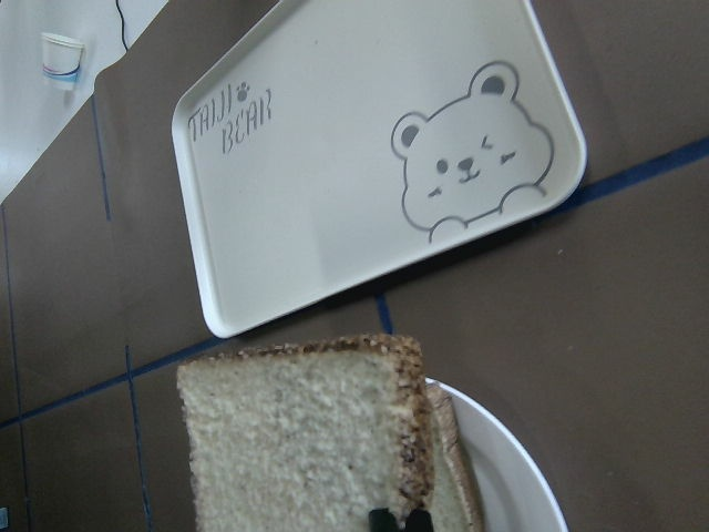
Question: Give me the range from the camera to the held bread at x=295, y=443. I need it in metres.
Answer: 0.165m.

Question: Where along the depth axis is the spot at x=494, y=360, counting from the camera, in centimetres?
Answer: 33.0cm.

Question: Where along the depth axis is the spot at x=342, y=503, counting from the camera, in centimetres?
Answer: 15.4cm.

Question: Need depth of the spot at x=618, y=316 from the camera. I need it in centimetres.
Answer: 28.5cm.

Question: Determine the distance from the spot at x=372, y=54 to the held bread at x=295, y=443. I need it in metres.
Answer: 0.327m.

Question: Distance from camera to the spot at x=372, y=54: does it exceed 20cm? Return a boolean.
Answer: True

